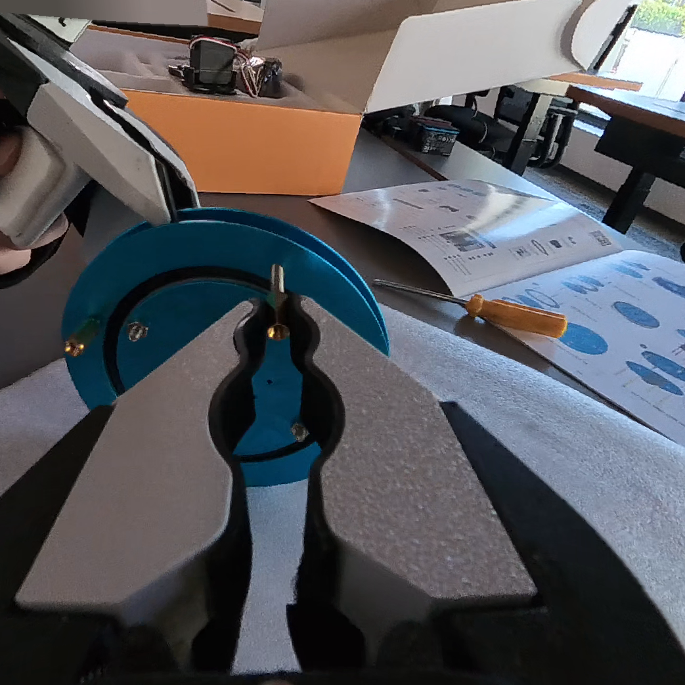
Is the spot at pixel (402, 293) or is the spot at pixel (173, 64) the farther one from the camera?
The spot at pixel (173, 64)
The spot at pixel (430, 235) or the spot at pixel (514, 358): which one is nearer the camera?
The spot at pixel (514, 358)
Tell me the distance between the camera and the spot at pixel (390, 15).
Roughly 0.824 m
